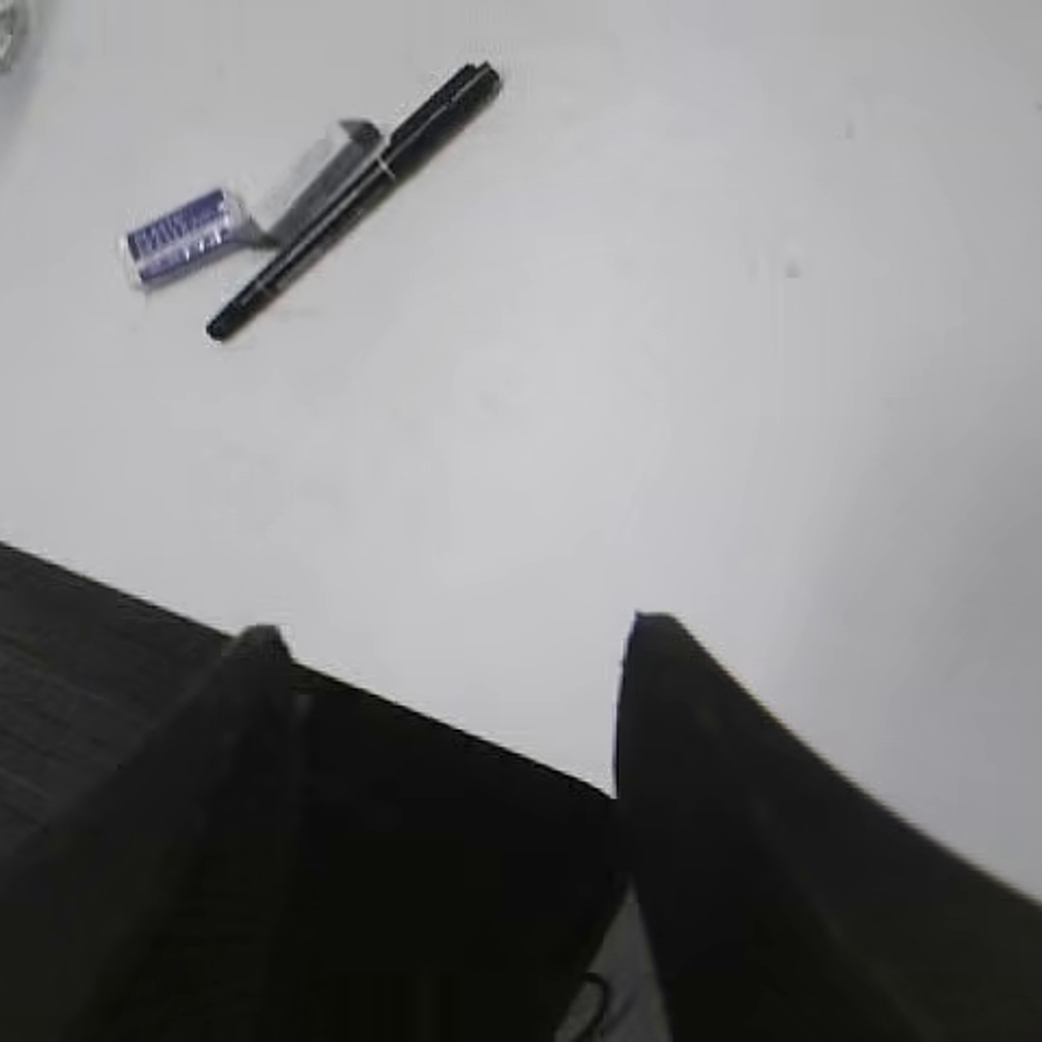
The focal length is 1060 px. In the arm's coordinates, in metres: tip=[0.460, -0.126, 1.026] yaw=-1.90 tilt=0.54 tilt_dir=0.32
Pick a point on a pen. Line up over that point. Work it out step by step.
Pen: pixel (472, 87)
Going straight down, the gripper lands at: (691, 554)
Gap right in the image ~ -0.073 m
Gap up in the image ~ 0.157 m
Image right, in the arm's axes = (cos(yaw), sin(yaw)) = (cos(-1.90), sin(-1.90)) = (-0.323, -0.946)
Image up, in the arm's axes = (-sin(yaw), cos(yaw)) = (0.946, -0.323)
Move = gap right * image right + gap up * image up = -0.073 * (-0.323, -0.946) + 0.157 * (0.946, -0.323) = (0.172, 0.018) m
Target = tip + move = (0.460, -0.126) + (0.172, 0.018) = (0.632, -0.108) m
Distance to move = sqrt(0.172**2 + 0.018**2) = 0.173 m
Lined up before the move (within 0.02 m)? 0.173 >= 0.02, so no
